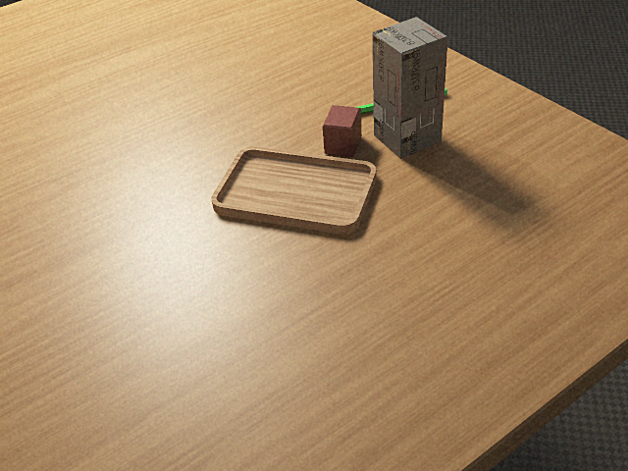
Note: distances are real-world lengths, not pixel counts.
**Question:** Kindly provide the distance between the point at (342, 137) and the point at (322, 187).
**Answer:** 5.7 centimetres

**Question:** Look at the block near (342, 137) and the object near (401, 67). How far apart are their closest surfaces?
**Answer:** 1.2 centimetres

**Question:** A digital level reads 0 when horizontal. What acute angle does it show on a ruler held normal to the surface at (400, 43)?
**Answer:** 89°

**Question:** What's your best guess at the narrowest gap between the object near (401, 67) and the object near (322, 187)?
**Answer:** 3.2 centimetres

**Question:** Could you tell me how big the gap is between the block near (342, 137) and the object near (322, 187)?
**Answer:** 1.4 centimetres

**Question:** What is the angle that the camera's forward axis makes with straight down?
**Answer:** 47°

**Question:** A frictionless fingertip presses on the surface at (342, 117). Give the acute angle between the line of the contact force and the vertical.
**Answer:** 0°

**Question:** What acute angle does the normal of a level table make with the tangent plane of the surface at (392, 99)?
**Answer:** 0°

